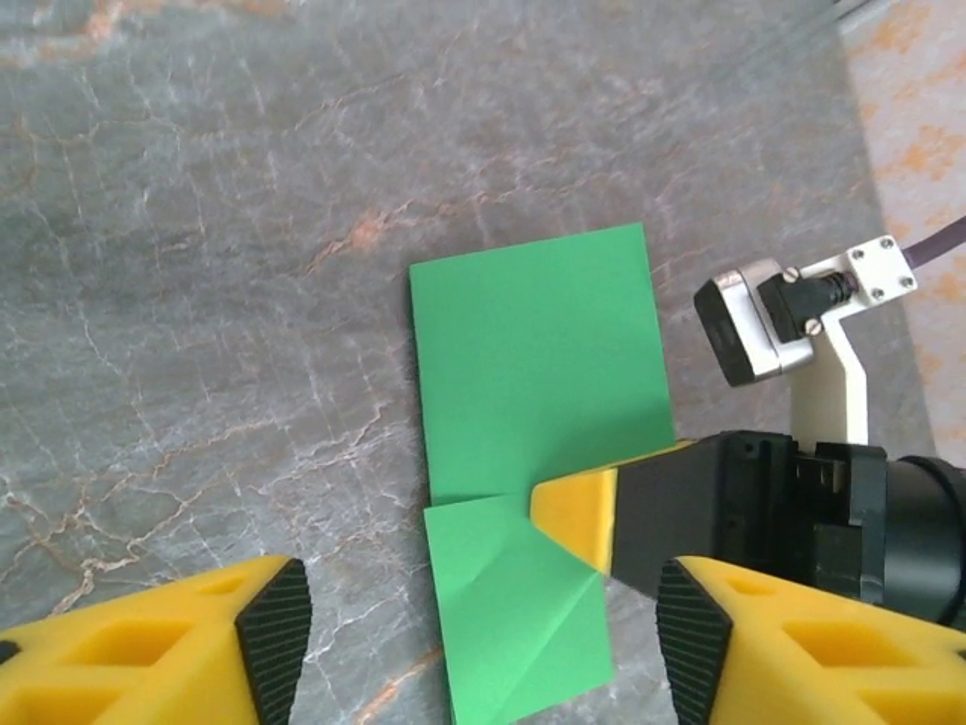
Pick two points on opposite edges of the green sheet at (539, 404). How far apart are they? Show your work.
Real span: about 18.8 cm
Opposite edges: (517, 246), (580, 690)
Span in pixels = sqrt((580 - 517)^2 + (690 - 246)^2) = 448 px
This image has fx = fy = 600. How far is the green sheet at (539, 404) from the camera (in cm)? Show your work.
Distance from the camera = focal length * real span / span in pixels = 600 * 18.8 / 448 = 25.2 cm
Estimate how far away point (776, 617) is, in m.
0.070
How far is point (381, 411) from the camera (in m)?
0.236
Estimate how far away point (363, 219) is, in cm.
24.8
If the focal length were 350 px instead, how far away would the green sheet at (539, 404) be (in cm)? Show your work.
Distance from the camera = focal length * real span / span in pixels = 350 * 18.8 / 448 = 14.7 cm
